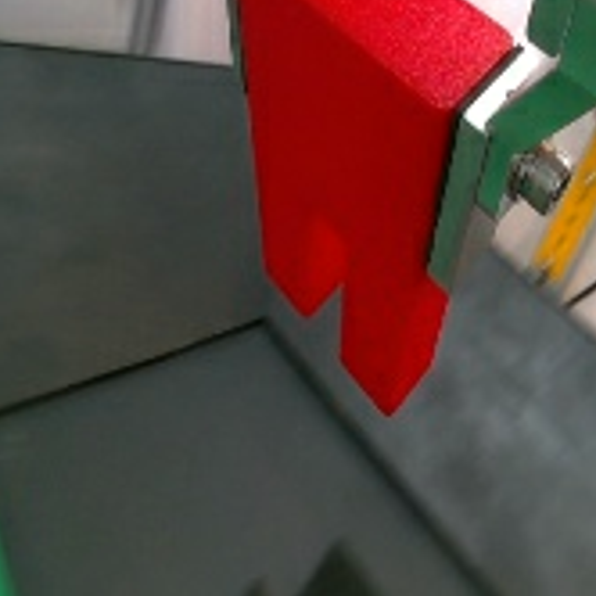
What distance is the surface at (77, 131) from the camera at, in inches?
18.5 in
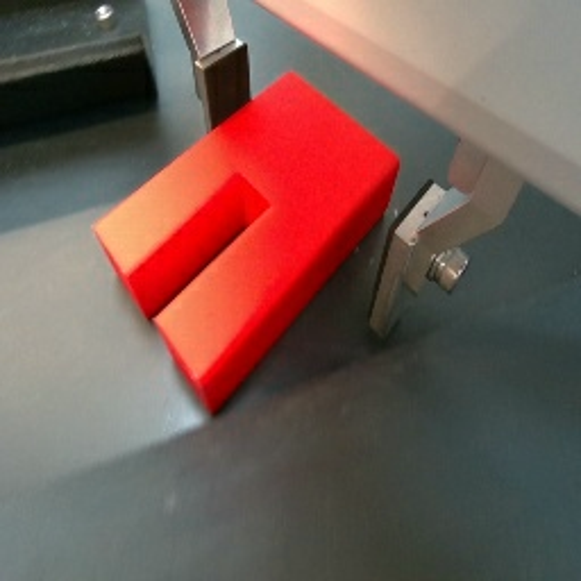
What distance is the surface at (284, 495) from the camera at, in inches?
3.1 in
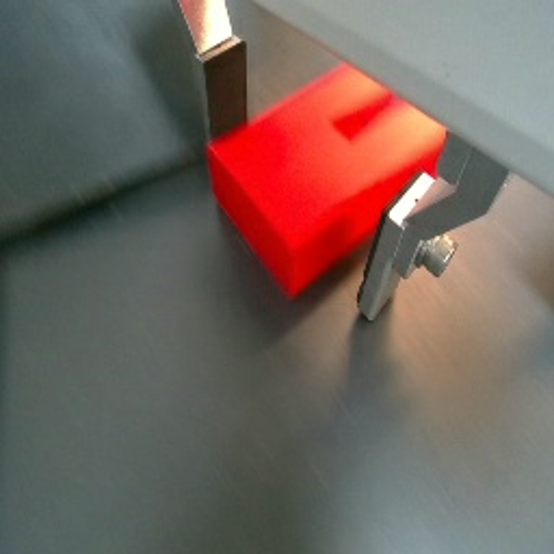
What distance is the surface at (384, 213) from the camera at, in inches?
3.8 in
